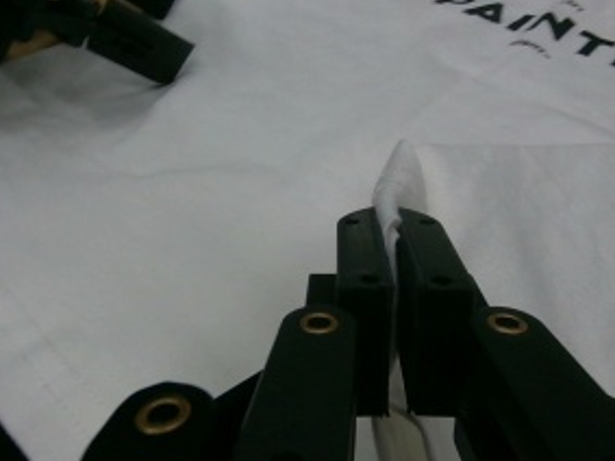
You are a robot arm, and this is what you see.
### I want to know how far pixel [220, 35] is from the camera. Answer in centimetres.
That's 25.4 cm.

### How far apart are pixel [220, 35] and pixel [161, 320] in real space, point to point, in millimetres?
About 171 mm, straight-line.

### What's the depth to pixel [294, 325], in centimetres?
Close to 7.2 cm.

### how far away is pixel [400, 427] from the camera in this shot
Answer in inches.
Estimated at 3.4 in.

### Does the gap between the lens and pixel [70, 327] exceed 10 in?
No.

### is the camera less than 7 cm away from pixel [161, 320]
No.

